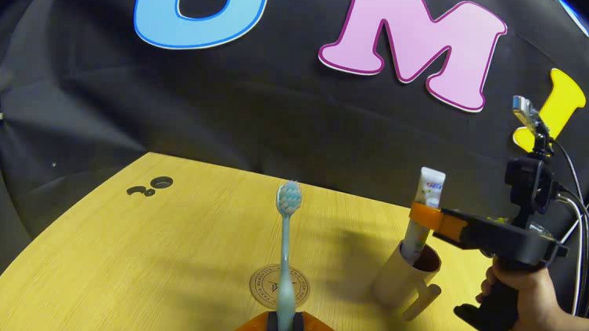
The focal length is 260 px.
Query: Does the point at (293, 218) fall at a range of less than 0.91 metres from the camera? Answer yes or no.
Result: Yes.
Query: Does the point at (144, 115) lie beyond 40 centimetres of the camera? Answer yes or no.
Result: Yes.
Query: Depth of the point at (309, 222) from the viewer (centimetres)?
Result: Estimated at 51.6 centimetres.
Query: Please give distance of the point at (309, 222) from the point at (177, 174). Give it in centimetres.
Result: The distance is about 34.9 centimetres.
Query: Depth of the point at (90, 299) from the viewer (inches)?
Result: The depth is 8.4 inches.
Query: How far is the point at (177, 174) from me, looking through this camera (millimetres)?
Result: Somewhere near 575 millimetres.
